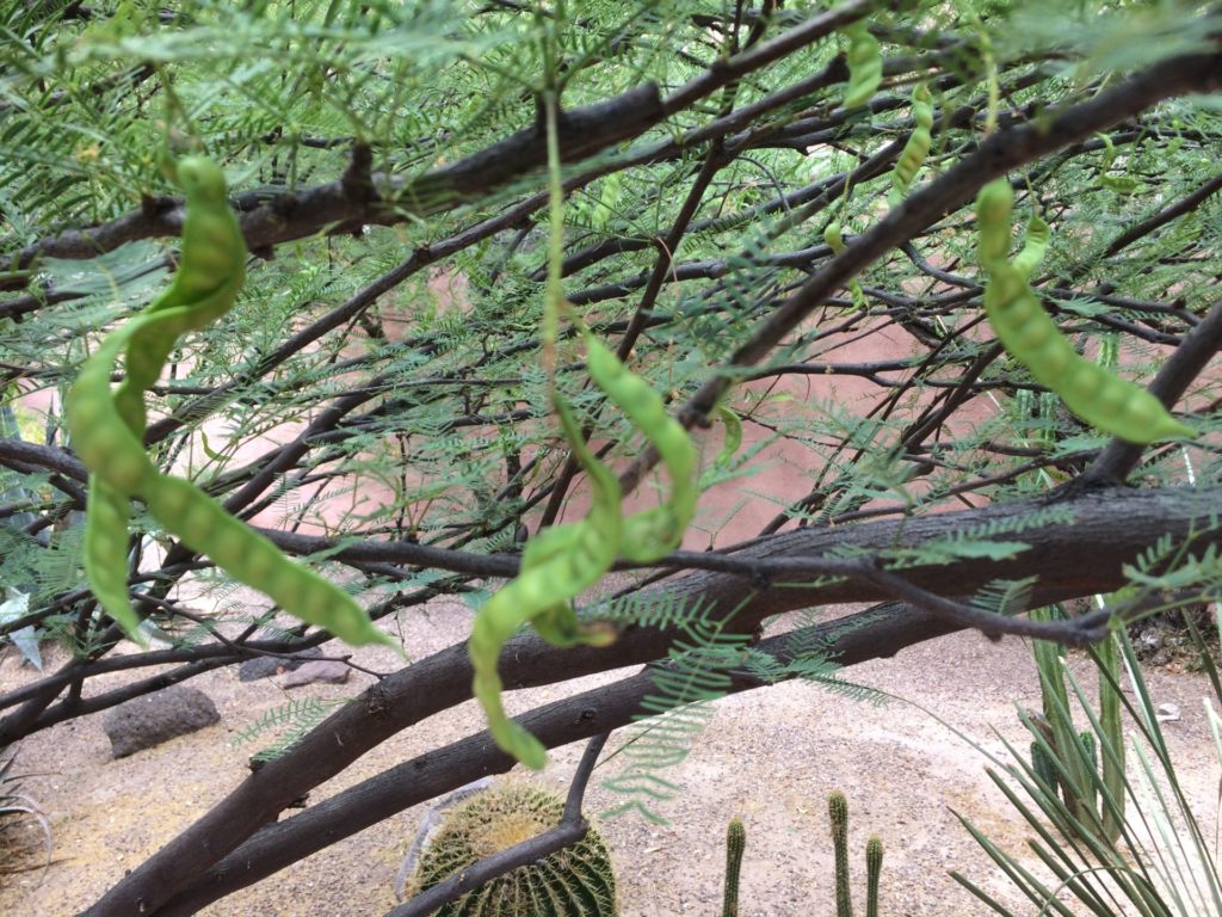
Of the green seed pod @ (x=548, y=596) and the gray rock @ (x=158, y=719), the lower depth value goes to the green seed pod.
